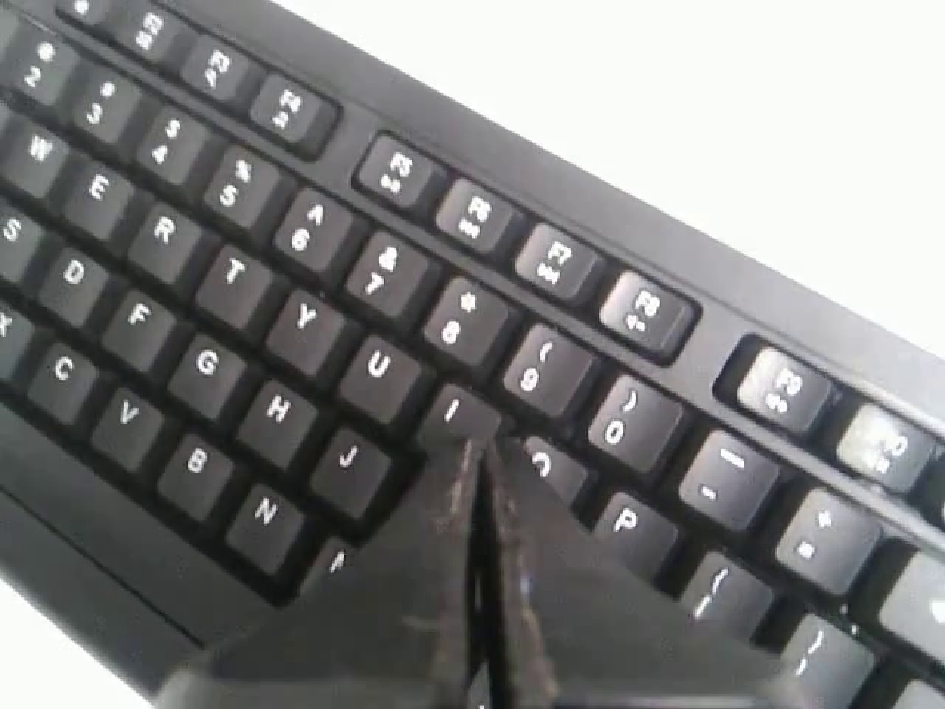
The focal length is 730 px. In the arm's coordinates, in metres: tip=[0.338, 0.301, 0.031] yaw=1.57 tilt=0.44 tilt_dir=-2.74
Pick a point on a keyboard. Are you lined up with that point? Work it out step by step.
Keyboard: pixel (287, 272)
Where the gripper would land: (498, 503)
Error right in the picture ≈ -0.047 m
Error up in the picture ≈ 0.046 m
Picture right, in the arm's axes = (cos(yaw), sin(yaw)) = (cos(1.57), sin(1.57)) = (0.001, 1.000)
Picture up, in the arm's axes = (-sin(yaw), cos(yaw)) = (-1.000, 0.001)
Move = error right × picture right + error up × picture up = -0.047 × (0.001, 1.000) + 0.046 × (-1.000, 0.001) = (-0.046, -0.047) m
Target = tip + move = (0.338, 0.301) + (-0.046, -0.047) = (0.292, 0.254) m
Distance to move = √((-0.046)² + (-0.047)²) = 0.066 m
Lined up (within 0.02 m)? 0.066 ≥ 0.02, so no
